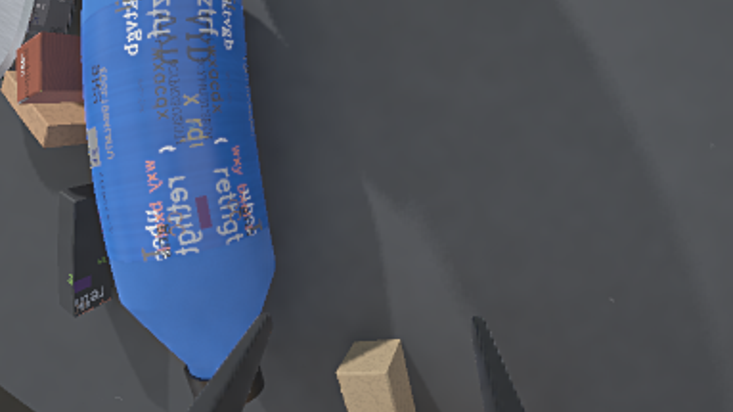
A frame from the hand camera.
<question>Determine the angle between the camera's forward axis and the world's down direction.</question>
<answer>around 19°</answer>
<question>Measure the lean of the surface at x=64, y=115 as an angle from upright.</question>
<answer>around 1°</answer>
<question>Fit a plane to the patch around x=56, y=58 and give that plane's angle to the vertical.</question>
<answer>around 0°</answer>
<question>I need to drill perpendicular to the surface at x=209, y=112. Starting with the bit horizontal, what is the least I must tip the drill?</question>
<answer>around 23°</answer>
